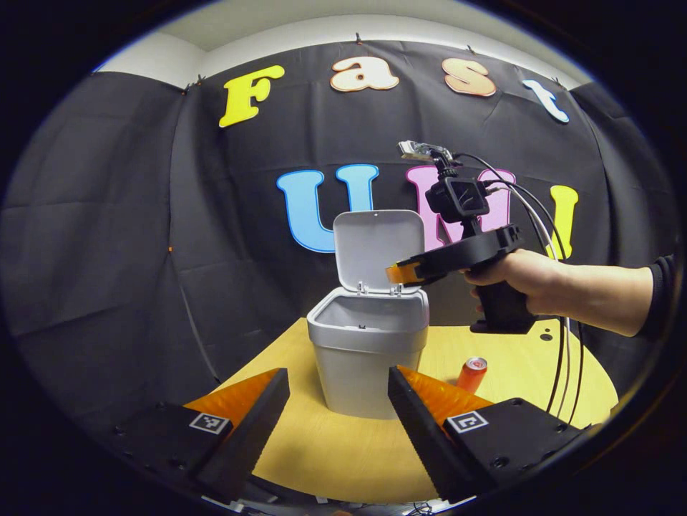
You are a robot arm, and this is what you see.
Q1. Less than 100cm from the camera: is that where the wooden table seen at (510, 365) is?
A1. Yep

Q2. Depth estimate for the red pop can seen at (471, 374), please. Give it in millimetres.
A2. ~396mm

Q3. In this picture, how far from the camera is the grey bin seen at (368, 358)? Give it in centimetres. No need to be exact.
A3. ~34cm

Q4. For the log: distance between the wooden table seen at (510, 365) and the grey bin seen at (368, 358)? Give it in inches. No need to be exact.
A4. ~21in

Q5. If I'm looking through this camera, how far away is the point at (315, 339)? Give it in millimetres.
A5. ~358mm

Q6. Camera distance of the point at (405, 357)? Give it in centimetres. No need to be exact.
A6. ~32cm

